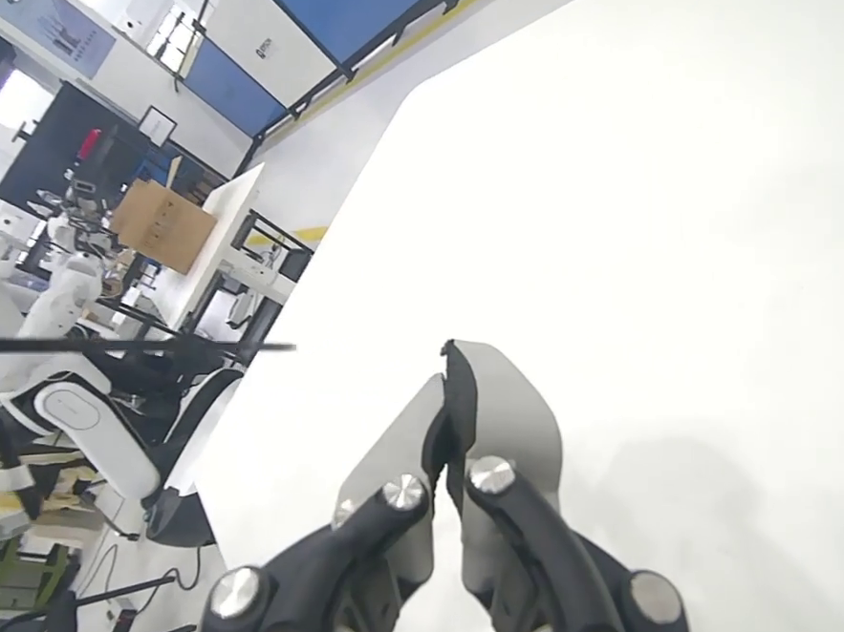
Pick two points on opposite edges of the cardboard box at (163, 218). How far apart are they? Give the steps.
Real span ≈ 22.2 cm
Opposite edges: (144, 254), (177, 195)
Apparent span = √((177 - 144)² + (254 - 195)²) = 68 px
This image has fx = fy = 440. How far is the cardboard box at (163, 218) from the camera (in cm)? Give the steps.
Depth = focal length · real span / apparent span = 440 · 22.2 / 68 = 143.6 cm
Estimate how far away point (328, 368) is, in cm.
39.8
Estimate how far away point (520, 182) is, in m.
0.317
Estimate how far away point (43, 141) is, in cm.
370.0
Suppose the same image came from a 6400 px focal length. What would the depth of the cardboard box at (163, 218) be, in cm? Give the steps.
Depth = focal length · real span / apparent span = 6400 · 22.2 / 68 = 2089.4 cm
